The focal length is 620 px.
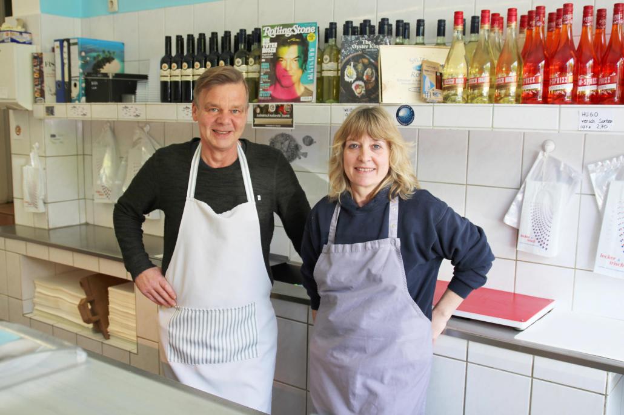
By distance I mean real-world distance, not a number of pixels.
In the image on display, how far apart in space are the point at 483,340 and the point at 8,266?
2.63 meters

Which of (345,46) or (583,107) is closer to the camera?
(583,107)

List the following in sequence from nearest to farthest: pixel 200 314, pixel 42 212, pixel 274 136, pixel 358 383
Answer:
pixel 358 383, pixel 200 314, pixel 274 136, pixel 42 212

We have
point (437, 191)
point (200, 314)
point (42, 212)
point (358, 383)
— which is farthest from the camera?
point (42, 212)

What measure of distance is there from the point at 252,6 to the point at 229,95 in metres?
1.11

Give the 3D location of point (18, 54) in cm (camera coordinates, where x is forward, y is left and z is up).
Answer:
(314, 148, 78)

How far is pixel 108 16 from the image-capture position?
10.9 feet

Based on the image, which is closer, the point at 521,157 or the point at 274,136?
the point at 521,157

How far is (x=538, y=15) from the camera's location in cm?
185

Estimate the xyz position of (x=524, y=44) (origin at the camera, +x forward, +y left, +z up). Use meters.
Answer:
(1.97, -0.67, 0.52)

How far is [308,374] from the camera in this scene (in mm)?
2219

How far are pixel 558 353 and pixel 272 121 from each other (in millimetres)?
1227

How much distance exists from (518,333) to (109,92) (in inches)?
82.6

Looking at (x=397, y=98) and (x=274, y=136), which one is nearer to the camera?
(x=397, y=98)

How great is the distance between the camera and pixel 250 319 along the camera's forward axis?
1.92m

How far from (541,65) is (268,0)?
1.32m

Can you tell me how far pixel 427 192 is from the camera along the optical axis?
1631 mm

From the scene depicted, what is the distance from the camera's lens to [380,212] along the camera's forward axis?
1613 millimetres

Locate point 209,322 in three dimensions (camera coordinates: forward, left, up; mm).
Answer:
(1883, 311, -349)

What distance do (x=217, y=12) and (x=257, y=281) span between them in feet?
4.94

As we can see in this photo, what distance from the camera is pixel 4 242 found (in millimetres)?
3350

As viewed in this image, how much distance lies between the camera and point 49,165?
3373 mm

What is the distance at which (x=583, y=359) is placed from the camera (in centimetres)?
167
